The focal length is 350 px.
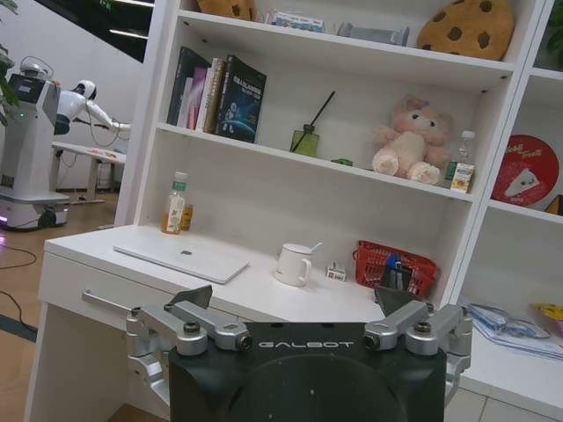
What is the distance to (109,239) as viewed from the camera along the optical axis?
92.9 cm

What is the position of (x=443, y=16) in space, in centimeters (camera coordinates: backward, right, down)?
(-103.5, 50.7, -60.1)

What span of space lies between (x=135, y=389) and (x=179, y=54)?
1.19 metres

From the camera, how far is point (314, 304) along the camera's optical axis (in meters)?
0.82

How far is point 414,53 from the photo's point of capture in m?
0.90

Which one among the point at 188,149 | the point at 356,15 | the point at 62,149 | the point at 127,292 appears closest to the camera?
the point at 127,292

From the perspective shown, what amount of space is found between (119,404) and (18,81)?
270.7 cm

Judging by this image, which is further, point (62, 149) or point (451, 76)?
point (62, 149)

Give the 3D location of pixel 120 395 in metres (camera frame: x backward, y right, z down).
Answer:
(-1.227, -0.561, 0.654)

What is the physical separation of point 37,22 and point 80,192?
2.22 m

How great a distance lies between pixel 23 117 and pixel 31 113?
0.08 meters

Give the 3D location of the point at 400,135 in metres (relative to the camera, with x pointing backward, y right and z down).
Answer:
(-1.084, 0.391, -0.246)

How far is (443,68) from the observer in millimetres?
957

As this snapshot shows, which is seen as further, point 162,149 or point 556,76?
point 162,149

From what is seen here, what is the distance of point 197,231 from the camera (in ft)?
4.12

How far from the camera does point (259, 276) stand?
3.035 feet

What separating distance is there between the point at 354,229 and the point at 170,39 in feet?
2.77

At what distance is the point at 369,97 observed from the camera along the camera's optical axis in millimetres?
1174

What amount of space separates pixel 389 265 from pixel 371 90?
0.62m

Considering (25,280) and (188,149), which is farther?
(25,280)

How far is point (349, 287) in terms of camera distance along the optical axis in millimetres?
1027

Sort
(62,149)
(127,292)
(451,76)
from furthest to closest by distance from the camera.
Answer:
1. (62,149)
2. (451,76)
3. (127,292)

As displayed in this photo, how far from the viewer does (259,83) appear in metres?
1.21
